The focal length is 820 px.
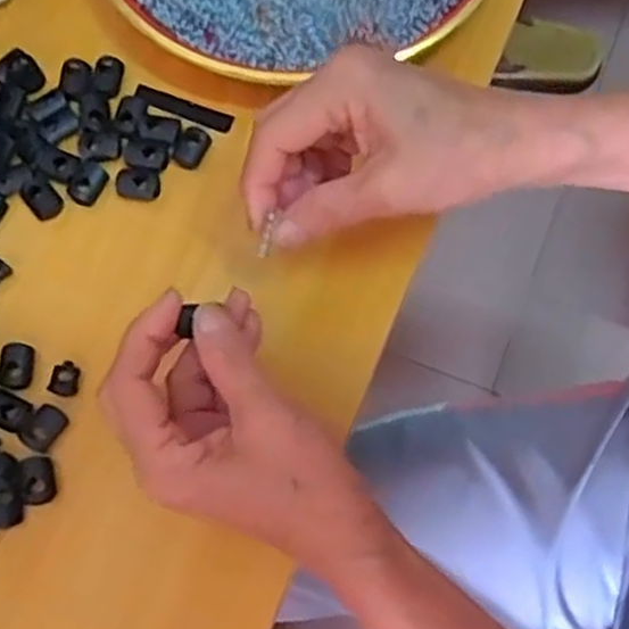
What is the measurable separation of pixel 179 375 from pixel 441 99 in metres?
0.158

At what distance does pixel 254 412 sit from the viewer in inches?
12.11

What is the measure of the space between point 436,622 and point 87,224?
9.79 inches

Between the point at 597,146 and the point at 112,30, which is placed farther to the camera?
the point at 112,30

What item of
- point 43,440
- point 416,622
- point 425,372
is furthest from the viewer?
point 425,372

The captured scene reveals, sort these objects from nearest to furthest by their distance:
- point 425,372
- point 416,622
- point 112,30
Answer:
point 416,622 → point 112,30 → point 425,372

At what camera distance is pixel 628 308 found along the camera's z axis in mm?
892

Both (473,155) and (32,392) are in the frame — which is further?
(32,392)

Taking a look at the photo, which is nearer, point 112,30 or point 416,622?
point 416,622

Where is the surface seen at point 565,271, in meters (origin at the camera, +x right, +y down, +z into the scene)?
(0.281, -0.048, 0.891)

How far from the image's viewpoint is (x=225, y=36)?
421 mm

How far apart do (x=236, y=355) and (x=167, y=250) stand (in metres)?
0.104

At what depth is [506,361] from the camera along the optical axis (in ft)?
2.976

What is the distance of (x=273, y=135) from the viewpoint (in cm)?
32.4

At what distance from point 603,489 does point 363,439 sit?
0.496 ft

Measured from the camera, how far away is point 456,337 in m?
0.902

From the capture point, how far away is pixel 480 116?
0.311 metres

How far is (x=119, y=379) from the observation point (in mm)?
314

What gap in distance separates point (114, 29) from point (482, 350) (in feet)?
1.912

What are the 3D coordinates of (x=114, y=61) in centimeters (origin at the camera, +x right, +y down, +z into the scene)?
(-10.1, -12.9, 42.8)

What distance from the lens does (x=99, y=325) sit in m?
0.394

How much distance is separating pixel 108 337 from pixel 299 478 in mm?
137

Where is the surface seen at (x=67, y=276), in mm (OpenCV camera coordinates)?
(-118, -18, 404)
